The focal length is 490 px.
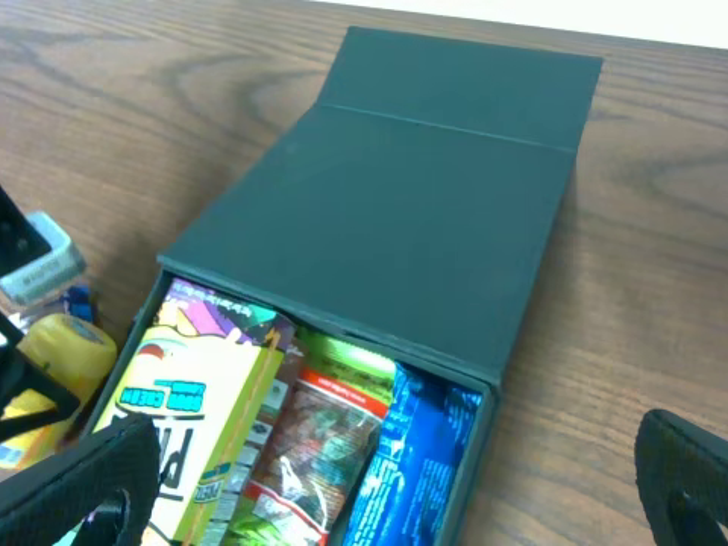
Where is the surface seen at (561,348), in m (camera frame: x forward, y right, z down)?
(0.286, 0.118, 0.045)

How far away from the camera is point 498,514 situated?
0.270 meters

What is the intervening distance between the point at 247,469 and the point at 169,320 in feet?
0.309

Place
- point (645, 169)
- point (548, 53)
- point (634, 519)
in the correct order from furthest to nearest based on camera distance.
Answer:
point (548, 53), point (645, 169), point (634, 519)

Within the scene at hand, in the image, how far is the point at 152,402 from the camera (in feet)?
0.855

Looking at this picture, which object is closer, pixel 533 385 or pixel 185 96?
pixel 533 385

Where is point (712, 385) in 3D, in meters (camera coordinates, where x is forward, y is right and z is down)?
(0.257, 0.190, 0.062)

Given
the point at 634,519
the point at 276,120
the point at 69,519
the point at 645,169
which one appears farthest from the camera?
the point at 276,120

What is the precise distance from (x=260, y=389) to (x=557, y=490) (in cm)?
17.1

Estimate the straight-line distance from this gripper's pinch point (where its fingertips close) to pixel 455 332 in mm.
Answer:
145

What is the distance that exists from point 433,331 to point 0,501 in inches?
7.38

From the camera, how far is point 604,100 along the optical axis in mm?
324

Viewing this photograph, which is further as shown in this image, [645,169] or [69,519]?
[645,169]

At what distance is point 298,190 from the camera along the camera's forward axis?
1.037 feet

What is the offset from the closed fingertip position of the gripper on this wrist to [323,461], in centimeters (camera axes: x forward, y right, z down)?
(18.5, -2.7, 7.2)

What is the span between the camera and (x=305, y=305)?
0.256 m

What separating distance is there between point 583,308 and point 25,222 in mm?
322

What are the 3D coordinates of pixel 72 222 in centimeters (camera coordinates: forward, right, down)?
(42.9, -24.7, -4.3)

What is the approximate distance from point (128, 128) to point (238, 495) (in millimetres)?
333

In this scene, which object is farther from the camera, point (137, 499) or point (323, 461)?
point (323, 461)

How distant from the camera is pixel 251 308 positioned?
266mm

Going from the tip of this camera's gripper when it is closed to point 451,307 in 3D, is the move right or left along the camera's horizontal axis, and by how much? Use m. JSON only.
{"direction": "right", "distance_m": 0.039}

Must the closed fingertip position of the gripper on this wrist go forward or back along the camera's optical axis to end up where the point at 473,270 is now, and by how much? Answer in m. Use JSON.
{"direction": "forward", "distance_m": 0.165}

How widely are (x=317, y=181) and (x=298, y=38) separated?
6.86 inches

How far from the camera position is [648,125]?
0.311m

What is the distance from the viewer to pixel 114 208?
0.420m

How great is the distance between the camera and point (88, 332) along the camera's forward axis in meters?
0.349
